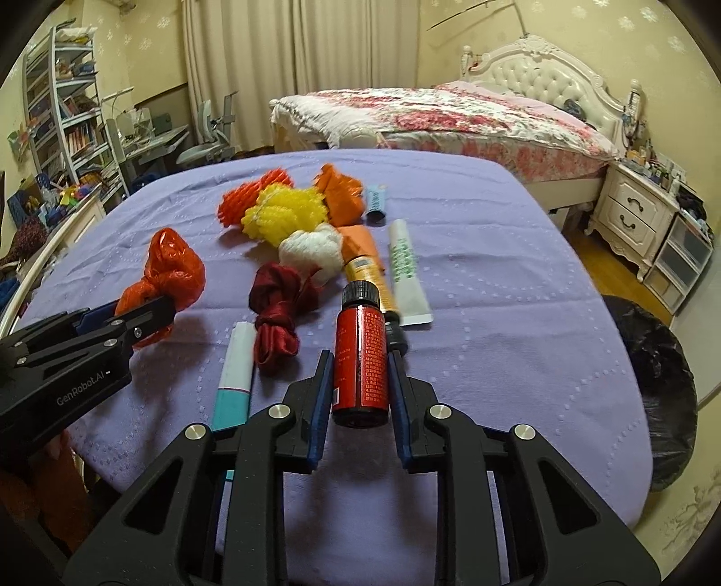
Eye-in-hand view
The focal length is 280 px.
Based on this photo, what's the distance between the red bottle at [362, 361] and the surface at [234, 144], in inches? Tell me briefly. Straight-line distance, the red bottle at [362, 361] to the surface at [234, 144]: 118.7 inches.
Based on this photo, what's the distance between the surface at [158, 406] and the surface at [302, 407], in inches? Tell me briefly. Straight-line distance, the surface at [158, 406] to the surface at [302, 407]: 4.9 inches.
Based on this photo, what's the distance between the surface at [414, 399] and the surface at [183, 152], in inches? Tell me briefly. Straight-line distance, the surface at [414, 399] to the surface at [183, 152]: 104.4 inches.
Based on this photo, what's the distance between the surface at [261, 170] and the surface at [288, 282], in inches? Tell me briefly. Straight-line distance, the surface at [261, 170] to the surface at [288, 282]: 12.3 inches.
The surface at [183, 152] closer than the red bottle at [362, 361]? Nope.
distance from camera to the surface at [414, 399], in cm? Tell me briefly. Measured from the camera, the surface at [414, 399] is 8.4 centimetres away.
